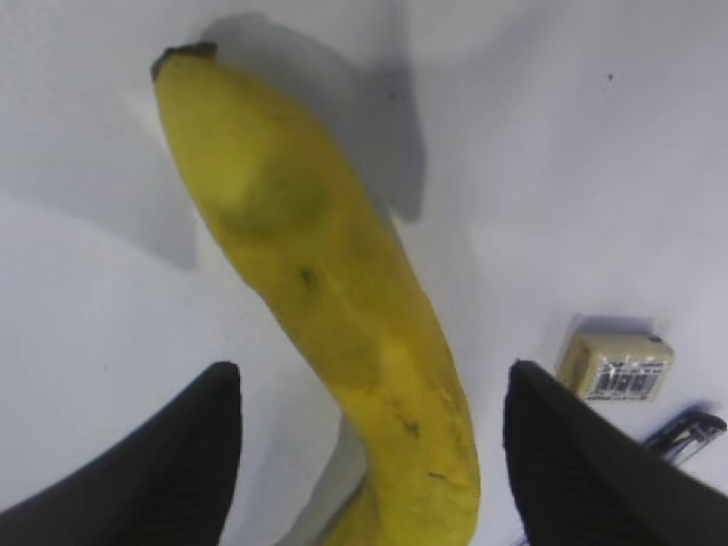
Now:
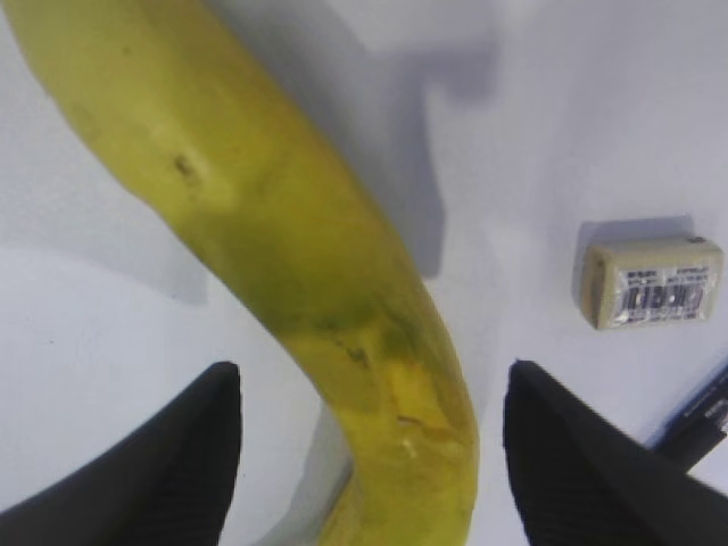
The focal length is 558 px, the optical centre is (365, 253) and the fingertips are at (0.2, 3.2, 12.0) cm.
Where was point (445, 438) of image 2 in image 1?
[462, 490]
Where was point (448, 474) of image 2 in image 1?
[459, 519]
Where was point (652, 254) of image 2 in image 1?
[622, 347]
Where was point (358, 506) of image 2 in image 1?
[370, 539]
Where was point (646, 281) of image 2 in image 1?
[616, 370]
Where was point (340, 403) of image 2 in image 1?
[386, 460]
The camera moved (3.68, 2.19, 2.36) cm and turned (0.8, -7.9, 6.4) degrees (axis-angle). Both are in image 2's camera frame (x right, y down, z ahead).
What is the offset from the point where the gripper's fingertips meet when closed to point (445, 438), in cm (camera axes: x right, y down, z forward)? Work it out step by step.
Match in image 1: (462, 490)
Lens distortion: small
With the camera's turn undone = (462, 490) rotated by (-0.8, 7.9, -6.4) degrees = (572, 491)
Shift in x = 572 - 445 = 127 px
Pixels from centre = 572 - 365 = 207 px
Depth = (focal length * move right - pixels from centre * move ahead) / shift = (558 * 3.68 - 207 * 2.36) / 127 = (2053.44 - 488.52) / 127 = 1564.92 / 127 = 12.3 cm
Right of the camera = (x - centre x) * depth / focal length = (445 - 365) * 12.3 / 558 = 1.8 cm
Down from the camera = (y - centre y) * depth / focal length = (438 - 253) * 12.3 / 558 = 4.1 cm
From the fingertips = (right, down, depth) - fingertips = (1.8, 4.1, 12.3) - (0.2, 3.2, 12.0) = (1.6, 0.9, 0.3) cm
Between the fingers? yes
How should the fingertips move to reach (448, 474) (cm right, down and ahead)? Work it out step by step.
Match in image 1: (459, 519)
Lens distortion: small
With the camera's turn undone = (459, 519) rotated by (-0.8, 7.9, -6.4) degrees = (573, 522)
Shift in x = 573 - 448 = 125 px
Pixels from centre = 573 - 365 = 208 px
Depth = (focal length * move right - pixels from centre * move ahead) / shift = (558 * 3.68 - 208 * 2.36) / 125 = (2053.44 - 490.88) / 125 = 1562.56 / 125 = 12.5 cm
Right of the camera = (x - centre x) * depth / focal length = (448 - 365) * 12.5 / 558 = 1.9 cm
Down from the camera = (y - centre y) * depth / focal length = (474 - 253) * 12.5 / 558 = 5.0 cm
From the fingertips = (right, down, depth) - fingertips = (1.9, 5.0, 12.5) - (0.2, 3.2, 12.0) = (1.7, 1.8, 0.5) cm
Between the fingers? maybe
